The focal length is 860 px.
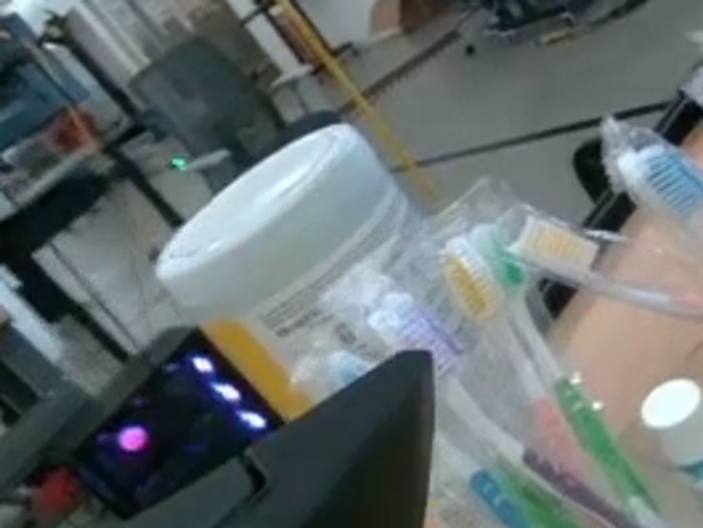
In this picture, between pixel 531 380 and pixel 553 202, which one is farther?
pixel 553 202

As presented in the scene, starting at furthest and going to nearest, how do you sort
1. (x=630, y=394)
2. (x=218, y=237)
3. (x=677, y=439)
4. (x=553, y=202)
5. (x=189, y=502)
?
(x=553, y=202), (x=630, y=394), (x=218, y=237), (x=677, y=439), (x=189, y=502)

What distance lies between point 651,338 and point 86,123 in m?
2.970

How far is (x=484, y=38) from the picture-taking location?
5183mm

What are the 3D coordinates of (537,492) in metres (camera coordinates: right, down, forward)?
(0.060, 0.074, 0.274)

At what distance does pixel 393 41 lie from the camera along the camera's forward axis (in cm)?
597.4

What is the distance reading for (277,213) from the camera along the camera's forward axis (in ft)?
1.133

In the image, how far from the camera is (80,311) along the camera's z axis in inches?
128.96

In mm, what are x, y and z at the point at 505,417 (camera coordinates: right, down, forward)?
(51, 51, 281)

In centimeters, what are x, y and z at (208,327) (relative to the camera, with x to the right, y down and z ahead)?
(-5.6, 2.6, 37.5)

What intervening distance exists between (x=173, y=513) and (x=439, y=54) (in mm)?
5688

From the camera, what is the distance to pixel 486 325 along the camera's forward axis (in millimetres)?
293

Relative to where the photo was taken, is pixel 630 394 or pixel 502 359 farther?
pixel 630 394

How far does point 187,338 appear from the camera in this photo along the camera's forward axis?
8.273 ft

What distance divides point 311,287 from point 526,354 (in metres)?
0.097

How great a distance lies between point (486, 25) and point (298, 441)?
535.0cm

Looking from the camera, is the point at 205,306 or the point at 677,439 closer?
the point at 677,439

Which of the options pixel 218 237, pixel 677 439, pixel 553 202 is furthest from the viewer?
pixel 553 202

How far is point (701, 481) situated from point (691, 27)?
3.463 meters

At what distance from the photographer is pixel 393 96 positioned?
5.352 m

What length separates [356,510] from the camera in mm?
77

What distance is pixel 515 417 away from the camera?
281 millimetres

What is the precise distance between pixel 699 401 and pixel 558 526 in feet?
0.204
